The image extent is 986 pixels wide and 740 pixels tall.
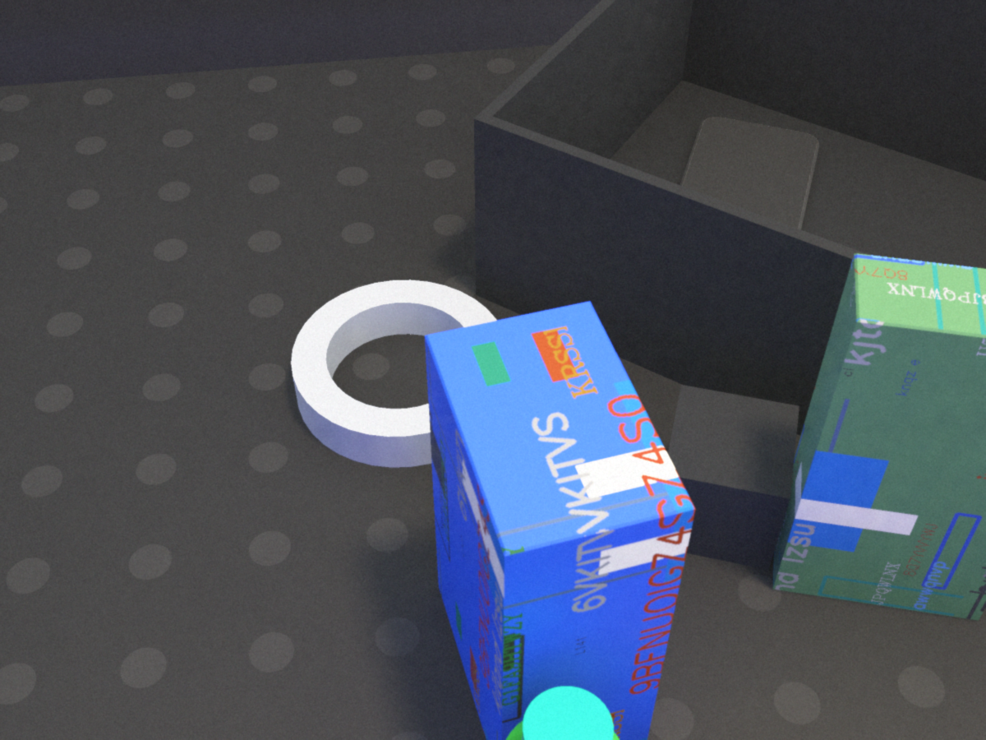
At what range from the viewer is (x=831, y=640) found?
532mm

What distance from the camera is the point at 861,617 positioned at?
1.773 feet

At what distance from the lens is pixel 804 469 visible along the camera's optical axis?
50.1 cm

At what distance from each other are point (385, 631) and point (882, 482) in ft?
0.730

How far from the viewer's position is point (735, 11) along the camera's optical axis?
770 mm

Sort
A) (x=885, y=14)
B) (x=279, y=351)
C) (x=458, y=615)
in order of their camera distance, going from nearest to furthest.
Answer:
(x=458, y=615), (x=279, y=351), (x=885, y=14)

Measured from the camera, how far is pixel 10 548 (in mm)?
565

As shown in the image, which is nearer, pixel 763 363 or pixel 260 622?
pixel 260 622

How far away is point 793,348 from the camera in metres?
0.577

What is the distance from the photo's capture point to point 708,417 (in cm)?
54.9

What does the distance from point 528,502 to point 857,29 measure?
0.481 meters

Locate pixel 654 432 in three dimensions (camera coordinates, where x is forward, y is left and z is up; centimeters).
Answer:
(39.9, -5.4, -2.1)

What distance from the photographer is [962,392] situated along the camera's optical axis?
1.442 ft

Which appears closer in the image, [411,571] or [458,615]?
[458,615]

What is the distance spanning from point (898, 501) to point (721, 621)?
99 millimetres

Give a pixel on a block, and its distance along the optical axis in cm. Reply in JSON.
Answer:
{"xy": [734, 472], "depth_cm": 52.7}

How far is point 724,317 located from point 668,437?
0.068 m

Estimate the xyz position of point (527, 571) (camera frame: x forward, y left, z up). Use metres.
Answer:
(0.376, -0.011, -0.063)
